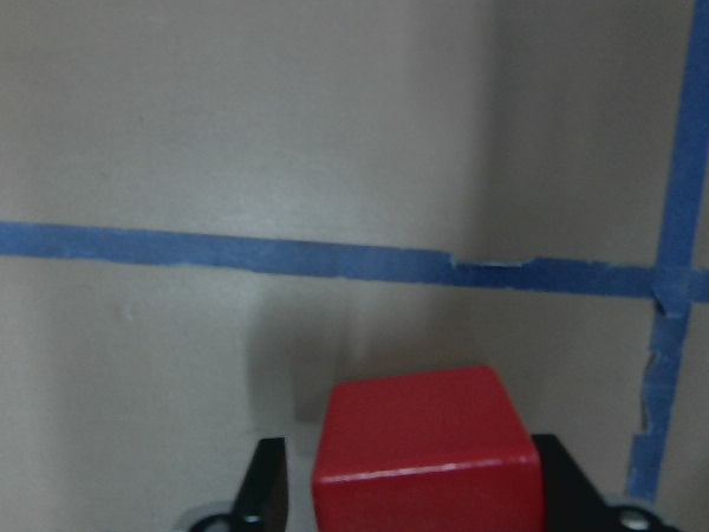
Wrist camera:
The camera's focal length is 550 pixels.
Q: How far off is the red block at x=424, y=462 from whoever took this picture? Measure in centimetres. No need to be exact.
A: Its depth is about 11 cm.
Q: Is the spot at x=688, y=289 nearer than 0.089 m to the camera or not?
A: no
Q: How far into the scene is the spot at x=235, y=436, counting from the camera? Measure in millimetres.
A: 168 mm.
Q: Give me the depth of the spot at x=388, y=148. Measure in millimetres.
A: Roughly 149 mm.
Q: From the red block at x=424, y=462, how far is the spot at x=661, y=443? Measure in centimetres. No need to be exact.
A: roughly 9 cm
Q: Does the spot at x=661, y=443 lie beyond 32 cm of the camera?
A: no
